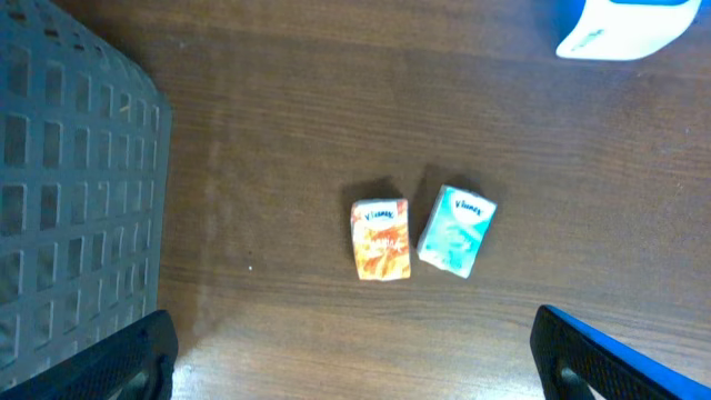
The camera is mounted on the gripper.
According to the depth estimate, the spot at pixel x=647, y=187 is thirty-six centimetres from the camera.
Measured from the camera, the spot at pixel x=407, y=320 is thirty-eight centimetres away.
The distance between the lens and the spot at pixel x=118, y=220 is twenty-eight centimetres.
